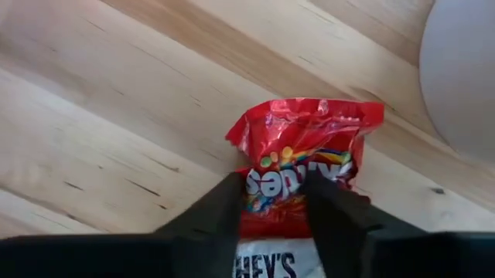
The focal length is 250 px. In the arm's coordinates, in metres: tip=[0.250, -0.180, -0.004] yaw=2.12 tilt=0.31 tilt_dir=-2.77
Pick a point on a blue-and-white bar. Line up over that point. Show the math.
Blue-and-white bar: at (270, 262)
Spot straight below the gripper: (276, 181)
Error right in the picture ~ -0.004 m
Error up in the picture ~ -0.031 m
Picture right, in the arm's axes = (cos(yaw), sin(yaw)) = (cos(2.12), sin(2.12)) = (-0.522, 0.853)
Picture up, in the arm's axes = (-sin(yaw), cos(yaw)) = (-0.853, -0.522)
Move = error right * picture right + error up * picture up = -0.004 * (-0.522, 0.853) + (-0.031) * (-0.853, -0.522) = (0.029, 0.013) m
Target = tip + move = (0.250, -0.180) + (0.029, 0.013) = (0.279, -0.167) m
Distance to move = sqrt(0.029**2 + 0.013**2) = 0.032 m
Lined up already (within 0.02 m)? 0.032 >= 0.02, so no
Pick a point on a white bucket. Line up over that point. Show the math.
White bucket: at (464, 77)
Spot straight below the gripper: (276, 181)
Error right in the picture ~ 0.067 m
Error up in the picture ~ 0.043 m
Picture right, in the arm's axes = (cos(yaw), sin(yaw)) = (cos(2.12), sin(2.12)) = (-0.522, 0.853)
Picture up, in the arm's axes = (-sin(yaw), cos(yaw)) = (-0.853, -0.522)
Move = error right * picture right + error up * picture up = 0.067 * (-0.522, 0.853) + 0.043 * (-0.853, -0.522) = (-0.072, 0.035) m
Target = tip + move = (0.250, -0.180) + (-0.072, 0.035) = (0.178, -0.145) m
Distance to move = sqrt((-0.072)**2 + 0.035**2) = 0.080 m
Lined up already (within 0.02 m)? 0.080 >= 0.02, so no
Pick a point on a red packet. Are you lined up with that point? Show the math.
Red packet: at (305, 143)
Spot straight below the gripper: (276, 181)
Error right in the picture ~ 0.010 m
Error up in the picture ~ 0.018 m
Picture right, in the arm's axes = (cos(yaw), sin(yaw)) = (cos(2.12), sin(2.12)) = (-0.522, 0.853)
Picture up, in the arm's axes = (-sin(yaw), cos(yaw)) = (-0.853, -0.522)
Move = error right * picture right + error up * picture up = 0.010 * (-0.522, 0.853) + 0.018 * (-0.853, -0.522) = (-0.021, -0.001) m
Target = tip + move = (0.250, -0.180) + (-0.021, -0.001) = (0.229, -0.181) m
Distance to move = sqrt((-0.021)**2 + (-0.001)**2) = 0.021 m
Lined up (within 0.02 m)? 0.021 >= 0.02, so no
